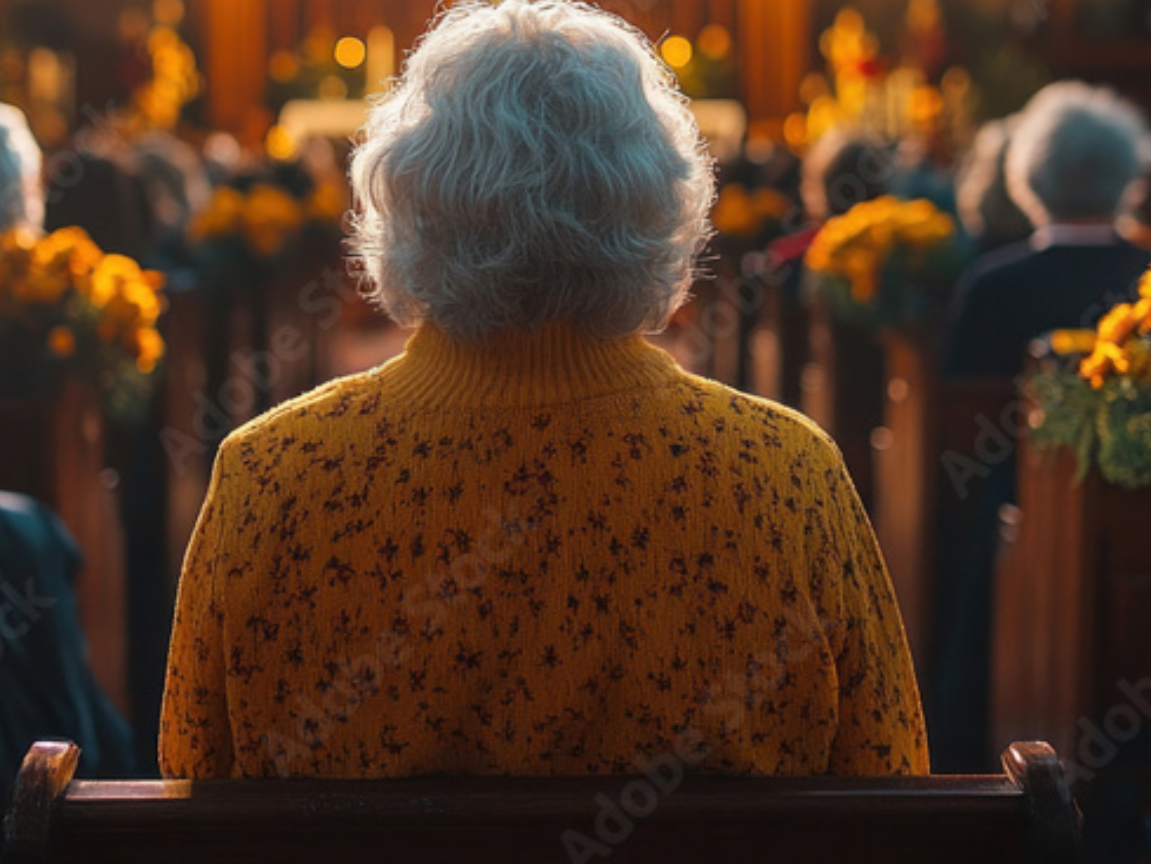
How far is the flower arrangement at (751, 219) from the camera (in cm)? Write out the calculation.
Edge pixels: (711, 212), (792, 212)
Actual size ≈ 29.7 cm
Size in pixels = 792 − 711 = 81 px
Focal length ≈ 1650 px
Depth = focal length × actual size ÷ size in pixels = 1650 × 29.7 ÷ 81 = 605.0 cm
